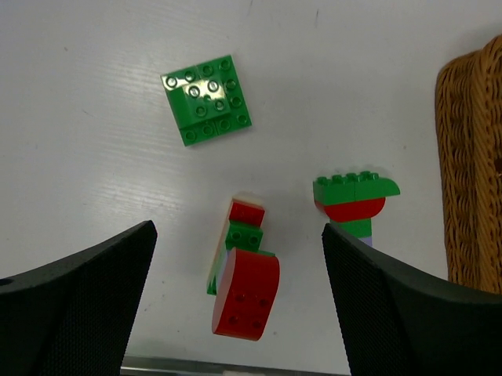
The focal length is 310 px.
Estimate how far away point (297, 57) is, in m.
0.299
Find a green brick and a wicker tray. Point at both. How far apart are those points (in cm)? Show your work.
Green brick: at (205, 92), depth ~ 25.3 cm
Wicker tray: at (469, 82), depth ~ 27.1 cm
Gap in the image plane ~ 23.4 cm
Depth gap = 27.1 - 25.3 = 1.8 cm
Total distance = sqrt(gap in the image plane**2 + depth gap**2) = sqrt(23.4**2 + 1.8**2) = 23.5 cm
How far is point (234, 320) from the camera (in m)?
0.203
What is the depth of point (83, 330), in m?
0.086
